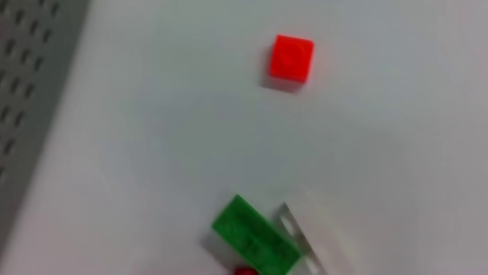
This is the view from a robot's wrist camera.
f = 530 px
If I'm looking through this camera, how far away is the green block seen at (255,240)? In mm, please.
Its depth is about 196 millimetres.

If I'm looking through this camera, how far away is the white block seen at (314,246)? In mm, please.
Its depth is about 190 millimetres.

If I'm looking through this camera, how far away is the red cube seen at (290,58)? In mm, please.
Its depth is about 209 millimetres.

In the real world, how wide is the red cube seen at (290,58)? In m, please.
0.015 metres, roughly.

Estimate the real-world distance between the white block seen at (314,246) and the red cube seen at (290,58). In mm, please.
It's about 71 millimetres.

